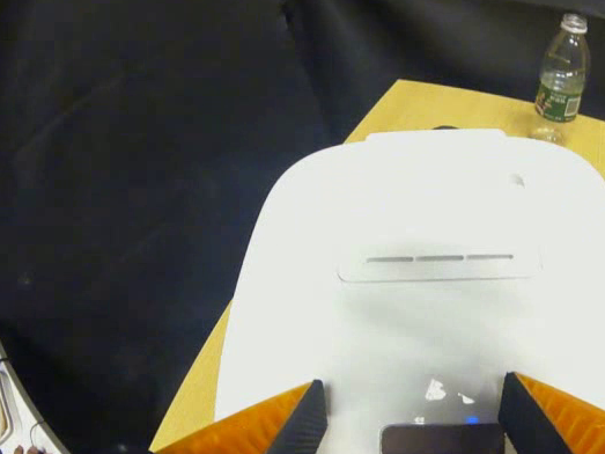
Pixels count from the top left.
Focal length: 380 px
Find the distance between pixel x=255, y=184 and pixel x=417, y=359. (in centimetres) Around 70.3 cm, point to point.
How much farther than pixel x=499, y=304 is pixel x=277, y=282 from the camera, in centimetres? Pixel x=277, y=282 sits 4.8 cm further back.
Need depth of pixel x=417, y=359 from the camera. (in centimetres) Looks like 14.9 cm.
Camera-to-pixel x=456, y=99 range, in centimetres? 48.5 cm, roughly.
